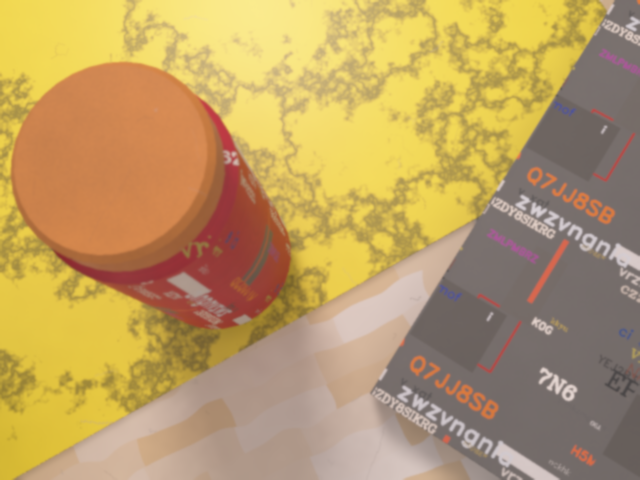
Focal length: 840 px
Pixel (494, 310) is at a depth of 319 mm.
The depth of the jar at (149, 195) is 220 mm.
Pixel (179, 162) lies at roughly 221 mm from the camera.
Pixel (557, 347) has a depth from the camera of 314 mm.
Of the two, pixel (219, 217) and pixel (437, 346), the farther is pixel (437, 346).
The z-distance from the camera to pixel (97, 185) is 222 mm.
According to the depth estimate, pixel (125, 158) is 223 mm from the camera.
